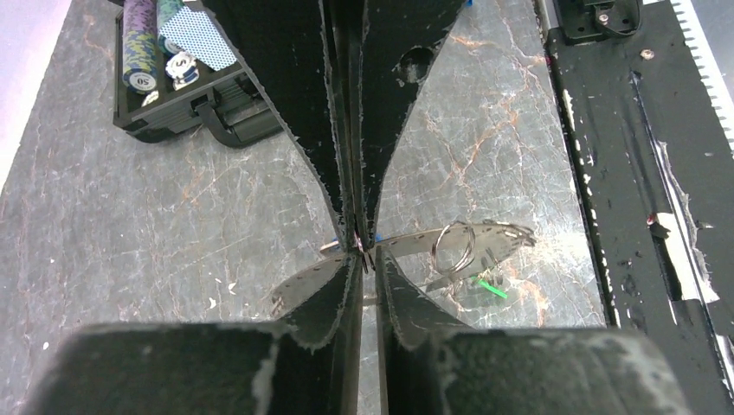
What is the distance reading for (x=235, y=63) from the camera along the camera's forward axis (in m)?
0.39

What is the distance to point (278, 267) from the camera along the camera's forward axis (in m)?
0.37

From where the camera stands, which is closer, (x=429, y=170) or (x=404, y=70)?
(x=404, y=70)

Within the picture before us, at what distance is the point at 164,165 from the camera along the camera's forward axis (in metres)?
0.45

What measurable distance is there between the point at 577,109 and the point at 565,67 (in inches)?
1.99

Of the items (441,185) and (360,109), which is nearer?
(360,109)

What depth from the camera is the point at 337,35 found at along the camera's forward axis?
72 mm

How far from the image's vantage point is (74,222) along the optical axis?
1.484ft

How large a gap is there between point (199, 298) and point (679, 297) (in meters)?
0.42

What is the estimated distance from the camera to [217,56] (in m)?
0.41

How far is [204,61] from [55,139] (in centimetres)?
28.3

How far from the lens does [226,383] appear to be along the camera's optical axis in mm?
30

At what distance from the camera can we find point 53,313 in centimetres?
41.4

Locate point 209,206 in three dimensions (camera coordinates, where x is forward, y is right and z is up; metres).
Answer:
(0.413, -0.181, 0.003)

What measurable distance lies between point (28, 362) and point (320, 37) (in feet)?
1.73

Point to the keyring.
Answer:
(468, 255)

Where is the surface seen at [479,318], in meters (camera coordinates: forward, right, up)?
(0.310, 0.088, -0.091)

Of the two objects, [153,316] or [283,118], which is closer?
[283,118]
